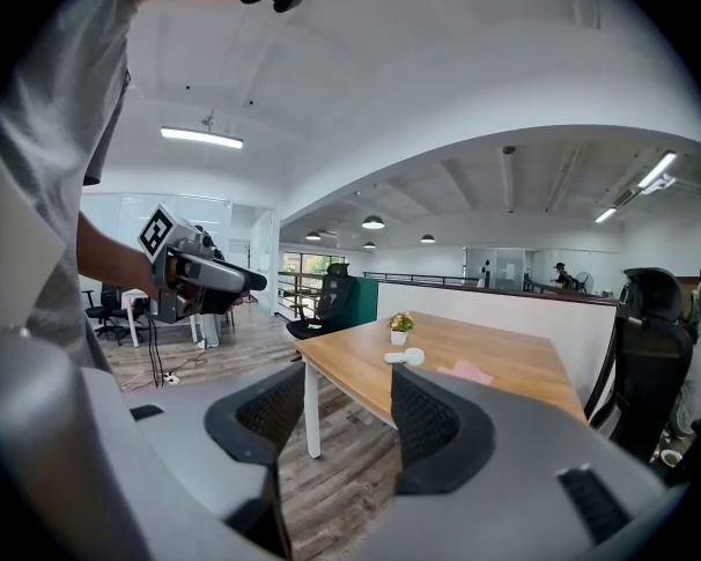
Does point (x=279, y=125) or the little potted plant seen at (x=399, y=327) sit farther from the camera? point (x=279, y=125)
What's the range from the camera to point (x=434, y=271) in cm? around 624 cm
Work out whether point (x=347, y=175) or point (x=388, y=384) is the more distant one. point (x=347, y=175)
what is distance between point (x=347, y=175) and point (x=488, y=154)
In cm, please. around 325 cm
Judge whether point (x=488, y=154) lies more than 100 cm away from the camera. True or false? true
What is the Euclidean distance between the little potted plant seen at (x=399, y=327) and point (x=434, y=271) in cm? around 629 cm
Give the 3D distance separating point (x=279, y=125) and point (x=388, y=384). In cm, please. around 368 cm
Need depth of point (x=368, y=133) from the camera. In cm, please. around 174 cm
